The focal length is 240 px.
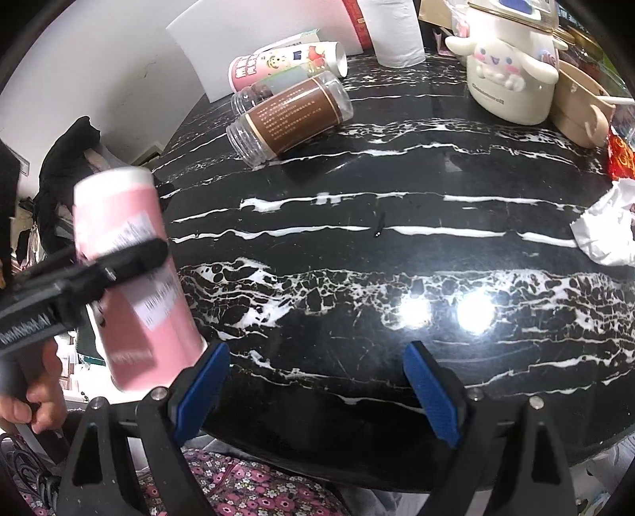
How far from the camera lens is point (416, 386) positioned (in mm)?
96

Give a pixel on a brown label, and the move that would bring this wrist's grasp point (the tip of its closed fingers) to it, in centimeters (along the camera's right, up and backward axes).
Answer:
[289, 117], offset (-2.5, 17.9, -5.9)

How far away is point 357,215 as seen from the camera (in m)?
0.179

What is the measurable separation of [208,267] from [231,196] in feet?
0.270

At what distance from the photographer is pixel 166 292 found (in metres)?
0.120

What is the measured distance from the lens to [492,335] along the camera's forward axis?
0.382 ft

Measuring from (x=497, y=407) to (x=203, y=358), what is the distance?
116 millimetres

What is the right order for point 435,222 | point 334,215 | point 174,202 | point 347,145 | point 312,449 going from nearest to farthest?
1. point 312,449
2. point 435,222
3. point 334,215
4. point 347,145
5. point 174,202

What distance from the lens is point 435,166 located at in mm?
168

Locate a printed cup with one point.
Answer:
(286, 64)

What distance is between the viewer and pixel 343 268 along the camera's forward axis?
0.169 m

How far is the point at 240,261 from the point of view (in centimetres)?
20.7

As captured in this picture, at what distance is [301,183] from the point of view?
0.212m

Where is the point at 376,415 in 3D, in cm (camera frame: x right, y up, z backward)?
(3.7, -8.6, -12.8)

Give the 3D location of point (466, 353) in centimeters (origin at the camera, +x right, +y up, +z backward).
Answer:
(9.0, -4.7, -12.0)

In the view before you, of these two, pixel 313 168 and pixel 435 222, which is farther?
pixel 313 168

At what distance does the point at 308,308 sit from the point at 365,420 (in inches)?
3.35

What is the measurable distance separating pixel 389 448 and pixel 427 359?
7.4 centimetres

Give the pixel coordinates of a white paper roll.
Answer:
[394, 31]

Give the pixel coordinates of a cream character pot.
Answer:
(509, 67)

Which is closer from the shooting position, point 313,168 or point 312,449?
point 312,449
